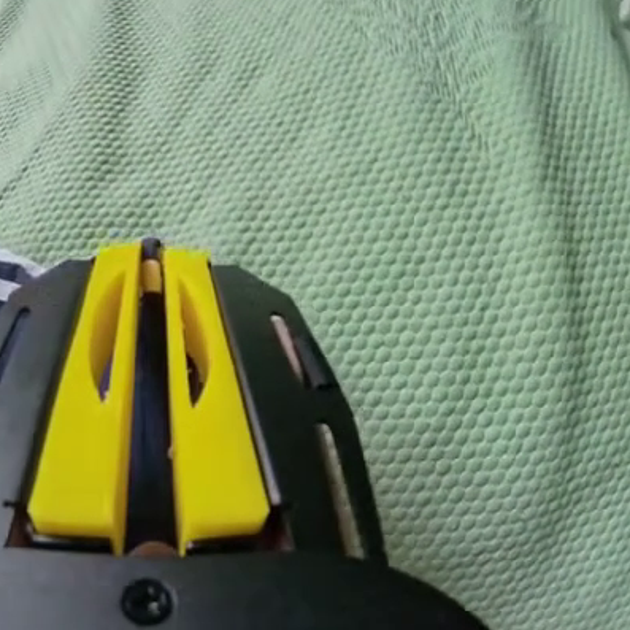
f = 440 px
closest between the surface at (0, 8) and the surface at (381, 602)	The surface at (381, 602).
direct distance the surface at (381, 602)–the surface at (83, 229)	0.24 metres.
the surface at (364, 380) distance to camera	0.21 metres.
